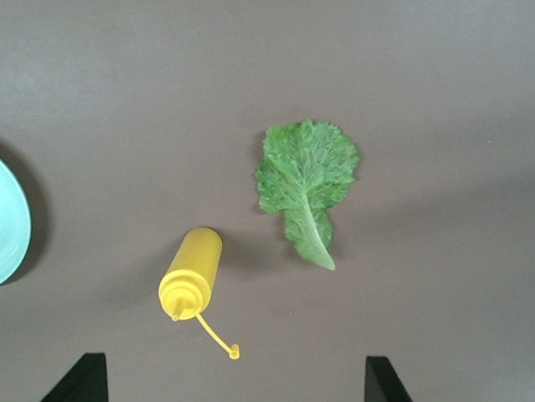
(1) Wedging a spacer between the green lettuce leaf and the yellow squeeze bottle at (x=187, y=284), should it be placed just right or left of the green lettuce leaf in the image?
Solution: left
(2) To approach the green lettuce leaf from its side facing toward the gripper, should you come in from the left or right, in the camera's view?
Solution: left
